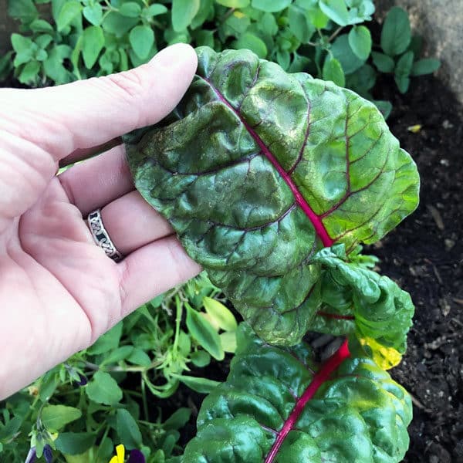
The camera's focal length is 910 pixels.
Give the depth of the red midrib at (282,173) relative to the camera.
0.311 m

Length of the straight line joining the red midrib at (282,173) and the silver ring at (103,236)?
0.076 m

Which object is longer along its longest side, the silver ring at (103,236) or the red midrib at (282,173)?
the red midrib

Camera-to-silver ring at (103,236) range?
0.342 m

